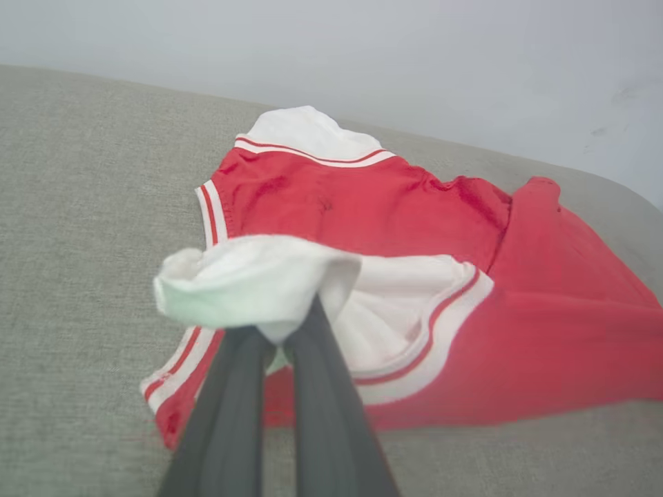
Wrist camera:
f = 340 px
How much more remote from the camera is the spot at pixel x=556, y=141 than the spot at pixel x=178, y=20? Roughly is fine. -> About 29 centimeters.
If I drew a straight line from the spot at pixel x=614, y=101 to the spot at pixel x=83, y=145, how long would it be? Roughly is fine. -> About 92 centimeters.
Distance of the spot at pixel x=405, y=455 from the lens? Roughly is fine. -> About 19 centimeters.
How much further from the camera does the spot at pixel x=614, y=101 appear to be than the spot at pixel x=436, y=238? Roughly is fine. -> About 41 centimeters.
